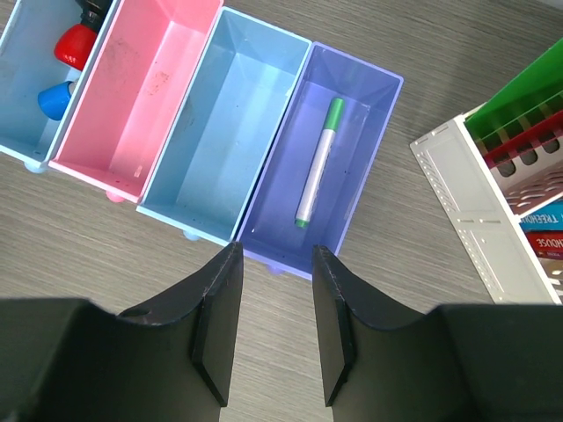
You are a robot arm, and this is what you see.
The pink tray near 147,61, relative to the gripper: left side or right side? left
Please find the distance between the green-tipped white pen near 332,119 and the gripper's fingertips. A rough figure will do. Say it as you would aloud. twenty centimetres
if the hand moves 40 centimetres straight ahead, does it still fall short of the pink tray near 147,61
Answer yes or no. no
